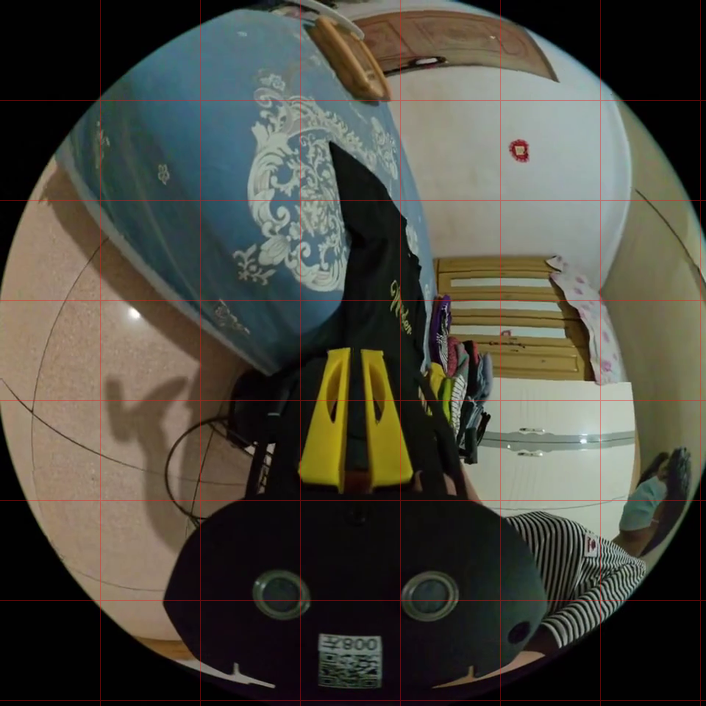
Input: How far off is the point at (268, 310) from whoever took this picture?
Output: Roughly 1.0 ft.
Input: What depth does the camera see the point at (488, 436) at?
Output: Roughly 5.1 ft.
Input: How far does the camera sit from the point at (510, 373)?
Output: Roughly 5.7 ft.
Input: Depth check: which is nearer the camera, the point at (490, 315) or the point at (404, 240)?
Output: The point at (404, 240).
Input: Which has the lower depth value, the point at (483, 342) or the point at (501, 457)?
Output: The point at (501, 457).
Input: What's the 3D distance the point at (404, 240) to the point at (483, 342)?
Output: Roughly 6.2 ft.
